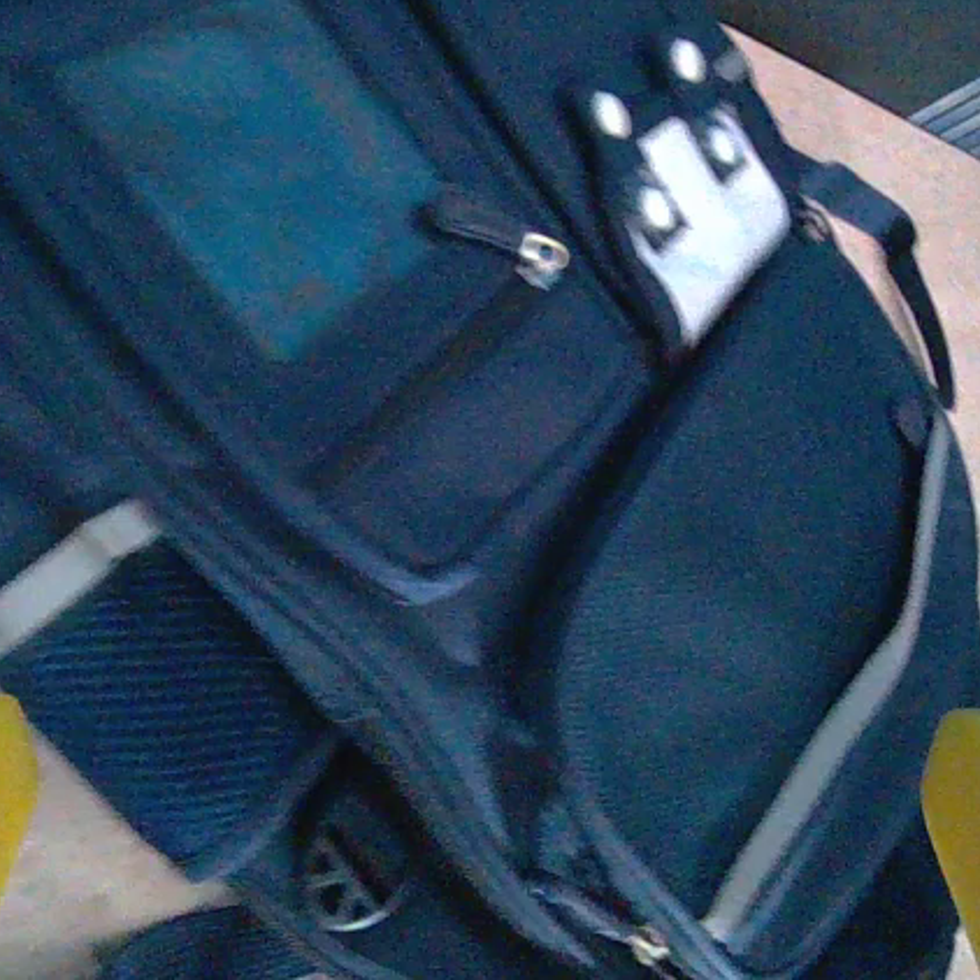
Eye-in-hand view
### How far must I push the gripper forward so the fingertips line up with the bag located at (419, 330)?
14.5 cm

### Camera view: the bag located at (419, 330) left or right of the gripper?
left

